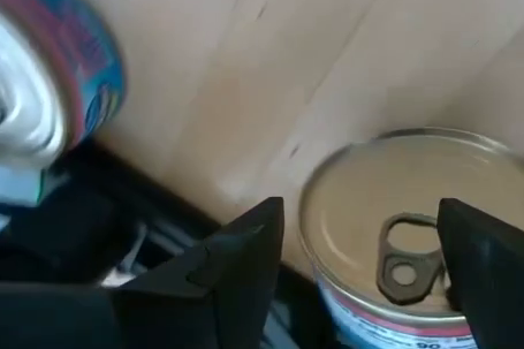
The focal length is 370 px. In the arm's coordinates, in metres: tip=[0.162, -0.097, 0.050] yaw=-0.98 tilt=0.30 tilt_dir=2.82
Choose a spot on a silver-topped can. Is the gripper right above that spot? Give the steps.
Silver-topped can: at (14, 66)
Where the gripper would land: (374, 123)
Offset right in the picture ≈ -0.137 m
Offset up in the picture ≈ 0.028 m
Picture right, in the arm's axes = (cos(yaw), sin(yaw)) = (cos(-0.98), sin(-0.98)) = (0.557, -0.830)
Picture up, in the arm's axes = (-sin(yaw), cos(yaw)) = (0.830, 0.557)
Move = offset right × picture right + offset up × picture up = -0.137 × (0.557, -0.830) + 0.028 × (0.830, 0.557) = (-0.053, 0.129) m
New position = tip + move = (0.162, -0.097) + (-0.053, 0.129) = (0.109, 0.032) m
Length of the move = √((-0.053)² + 0.129²) = 0.139 m
Lined up (within 0.02 m)? 0.139 ≥ 0.02, so no
